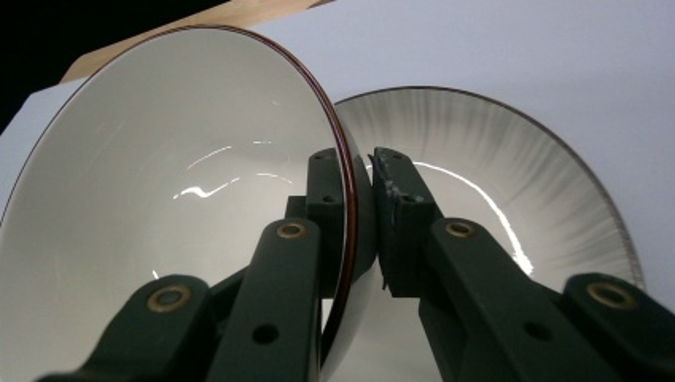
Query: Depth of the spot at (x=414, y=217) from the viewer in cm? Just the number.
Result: 7.9
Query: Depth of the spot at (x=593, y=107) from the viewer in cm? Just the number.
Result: 15.8
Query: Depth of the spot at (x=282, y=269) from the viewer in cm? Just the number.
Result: 6.2
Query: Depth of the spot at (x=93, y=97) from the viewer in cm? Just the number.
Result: 16.0
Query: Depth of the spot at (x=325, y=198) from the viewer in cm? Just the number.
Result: 8.2
